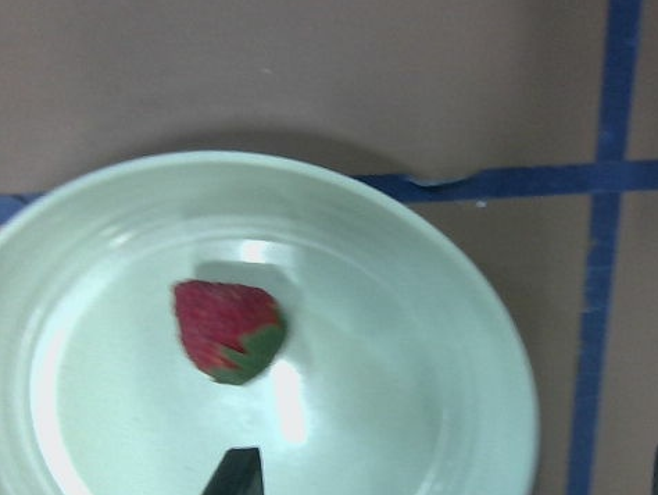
the plate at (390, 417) distance along gripper axis - 67 mm
the plate left/right of gripper - left
